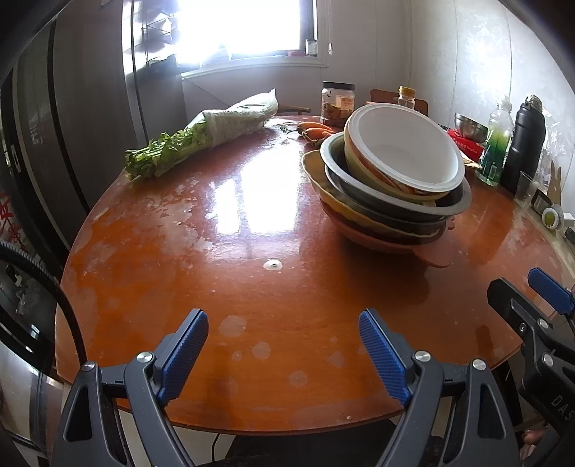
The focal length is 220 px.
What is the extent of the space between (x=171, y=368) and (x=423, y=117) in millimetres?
267

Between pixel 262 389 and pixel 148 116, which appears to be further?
pixel 148 116

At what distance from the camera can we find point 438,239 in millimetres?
153

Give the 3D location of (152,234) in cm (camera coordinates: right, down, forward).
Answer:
(-14.4, -1.9, 20.8)

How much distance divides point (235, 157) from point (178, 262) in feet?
0.82

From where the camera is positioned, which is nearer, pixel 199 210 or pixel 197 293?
pixel 197 293

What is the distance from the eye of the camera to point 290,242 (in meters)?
0.19

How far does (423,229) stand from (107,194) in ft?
1.53

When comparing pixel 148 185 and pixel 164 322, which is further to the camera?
pixel 148 185

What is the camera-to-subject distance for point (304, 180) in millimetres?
283

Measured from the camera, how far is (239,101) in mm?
1140

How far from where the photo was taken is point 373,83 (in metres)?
1.08

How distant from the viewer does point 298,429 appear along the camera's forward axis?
9.0cm

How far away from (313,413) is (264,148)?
0.41m

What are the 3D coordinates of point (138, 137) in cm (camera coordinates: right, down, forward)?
(-59.1, -45.9, 65.3)

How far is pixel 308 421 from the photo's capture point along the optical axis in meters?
0.09

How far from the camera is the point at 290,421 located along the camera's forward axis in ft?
0.30

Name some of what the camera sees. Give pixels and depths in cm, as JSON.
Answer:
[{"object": "lidded jar", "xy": [337, 103], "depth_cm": 50.5}, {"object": "white-lined bowl", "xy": [402, 154], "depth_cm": 17.6}, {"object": "metal basin", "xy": [383, 200], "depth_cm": 13.1}, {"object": "round reddish desk", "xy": [187, 251], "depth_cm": 18.7}]
